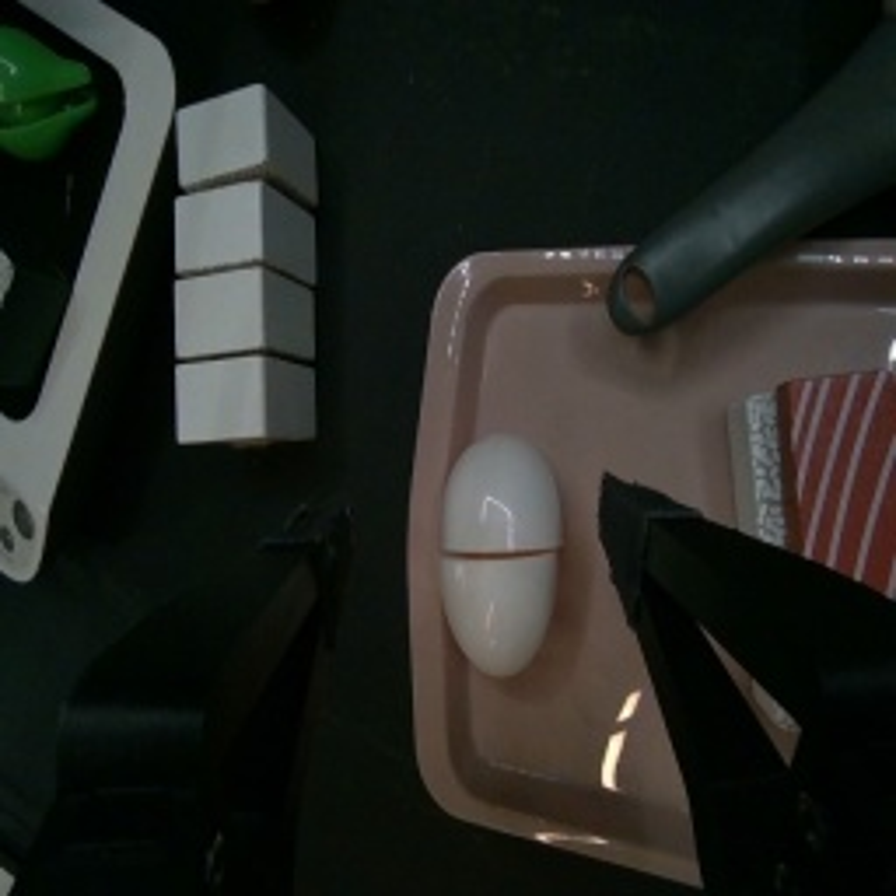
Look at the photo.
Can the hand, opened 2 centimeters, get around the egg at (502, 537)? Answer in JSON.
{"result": false}
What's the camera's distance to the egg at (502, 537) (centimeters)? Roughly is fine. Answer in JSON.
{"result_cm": 16}
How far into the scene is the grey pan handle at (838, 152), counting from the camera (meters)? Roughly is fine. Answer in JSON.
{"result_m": 0.14}
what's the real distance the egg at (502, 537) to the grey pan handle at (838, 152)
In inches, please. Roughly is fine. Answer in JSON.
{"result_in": 5}
